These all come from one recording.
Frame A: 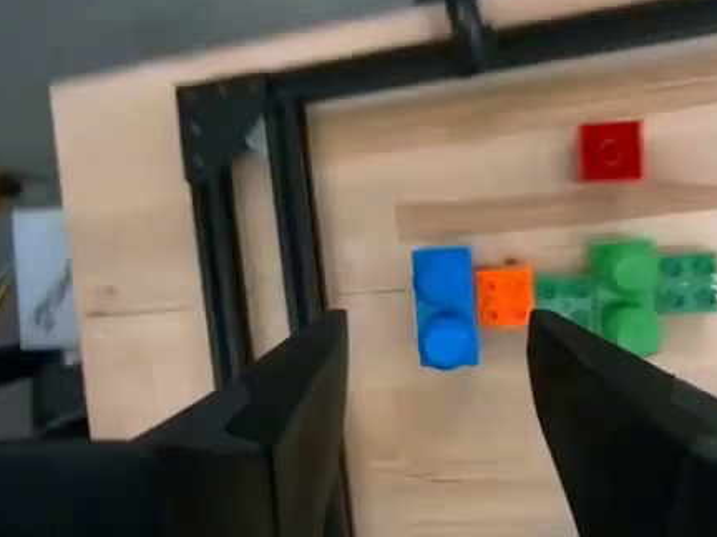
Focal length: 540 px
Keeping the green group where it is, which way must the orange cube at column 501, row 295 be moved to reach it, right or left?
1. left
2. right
2
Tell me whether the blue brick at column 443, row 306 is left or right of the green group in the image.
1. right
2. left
2
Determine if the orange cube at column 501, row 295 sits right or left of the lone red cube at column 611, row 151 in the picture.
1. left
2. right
1
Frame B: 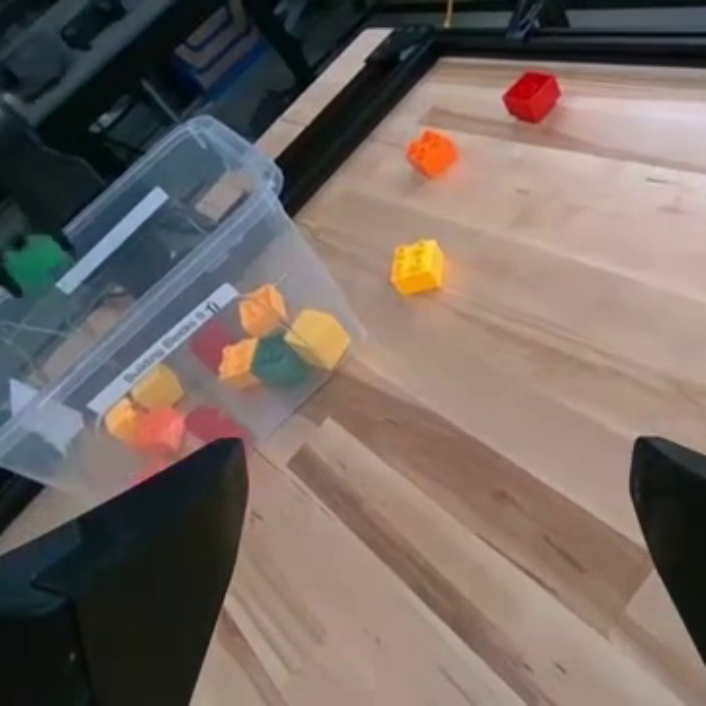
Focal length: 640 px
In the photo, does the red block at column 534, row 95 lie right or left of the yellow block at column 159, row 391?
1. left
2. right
2
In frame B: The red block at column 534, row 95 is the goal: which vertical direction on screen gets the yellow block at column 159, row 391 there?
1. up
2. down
1
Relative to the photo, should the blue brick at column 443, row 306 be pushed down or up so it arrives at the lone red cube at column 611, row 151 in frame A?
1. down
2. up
2
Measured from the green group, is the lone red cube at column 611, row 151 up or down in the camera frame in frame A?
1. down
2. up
2
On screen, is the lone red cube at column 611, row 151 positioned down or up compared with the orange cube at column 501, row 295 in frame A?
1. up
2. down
1
